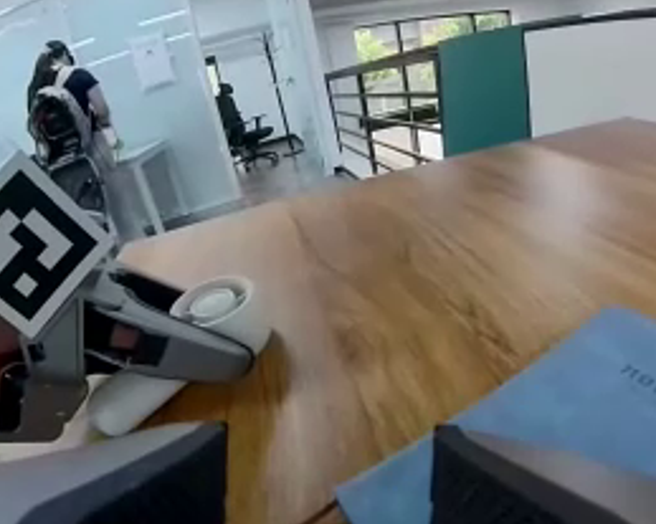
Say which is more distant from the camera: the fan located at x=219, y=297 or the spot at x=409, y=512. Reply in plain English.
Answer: Probably the fan located at x=219, y=297.
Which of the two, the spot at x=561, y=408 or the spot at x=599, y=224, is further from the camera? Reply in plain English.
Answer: I'd go with the spot at x=599, y=224.
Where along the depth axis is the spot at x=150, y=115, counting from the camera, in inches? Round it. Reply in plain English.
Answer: I'd say 125 inches.
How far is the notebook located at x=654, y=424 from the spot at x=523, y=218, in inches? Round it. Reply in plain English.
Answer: It's about 10 inches.
